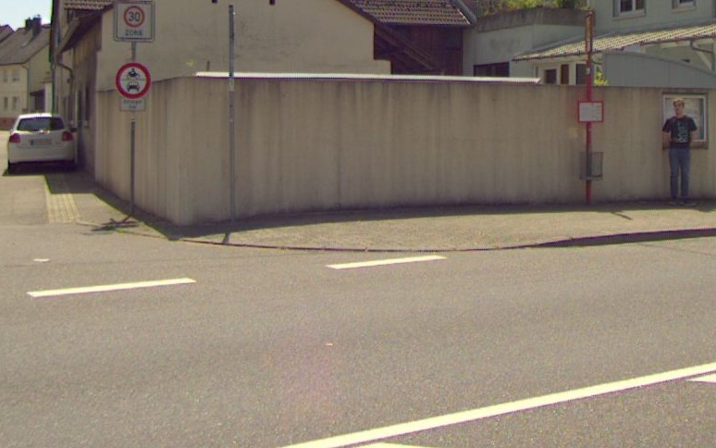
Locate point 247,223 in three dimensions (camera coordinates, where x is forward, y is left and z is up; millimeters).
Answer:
(12021, 1468, 16)

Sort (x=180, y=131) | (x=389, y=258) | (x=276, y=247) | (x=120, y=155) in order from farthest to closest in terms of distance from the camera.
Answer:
(x=120, y=155) → (x=180, y=131) → (x=276, y=247) → (x=389, y=258)

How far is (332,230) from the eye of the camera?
11.5 m

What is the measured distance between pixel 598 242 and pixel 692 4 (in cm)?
1963

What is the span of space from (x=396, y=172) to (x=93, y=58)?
9.71 m

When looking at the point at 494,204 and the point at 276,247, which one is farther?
the point at 494,204

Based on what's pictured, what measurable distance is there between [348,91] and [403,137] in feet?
3.77

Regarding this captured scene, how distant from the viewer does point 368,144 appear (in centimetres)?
1389

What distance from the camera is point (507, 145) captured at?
14.9m

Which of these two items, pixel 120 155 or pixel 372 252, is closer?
pixel 372 252

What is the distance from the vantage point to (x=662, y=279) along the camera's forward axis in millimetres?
8425

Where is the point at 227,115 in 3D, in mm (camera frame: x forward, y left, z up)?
(12811, 1872, 1482)

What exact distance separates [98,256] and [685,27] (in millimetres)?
19485

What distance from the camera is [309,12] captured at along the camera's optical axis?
22.2 m

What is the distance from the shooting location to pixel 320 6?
2232 centimetres

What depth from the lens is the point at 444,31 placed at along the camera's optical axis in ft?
118

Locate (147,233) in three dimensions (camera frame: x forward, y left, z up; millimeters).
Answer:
(11551, 2669, -107)

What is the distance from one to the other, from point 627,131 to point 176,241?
28.2ft

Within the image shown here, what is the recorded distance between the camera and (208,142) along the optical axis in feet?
42.4

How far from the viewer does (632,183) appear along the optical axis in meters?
15.9

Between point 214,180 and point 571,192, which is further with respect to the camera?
point 571,192

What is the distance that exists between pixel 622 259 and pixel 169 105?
6687 mm

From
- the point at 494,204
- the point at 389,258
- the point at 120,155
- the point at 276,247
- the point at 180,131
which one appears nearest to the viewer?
the point at 389,258
